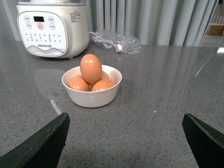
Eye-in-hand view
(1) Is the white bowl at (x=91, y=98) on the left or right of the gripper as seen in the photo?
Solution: left
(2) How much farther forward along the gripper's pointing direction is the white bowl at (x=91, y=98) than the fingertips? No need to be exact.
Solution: about 0.12 metres
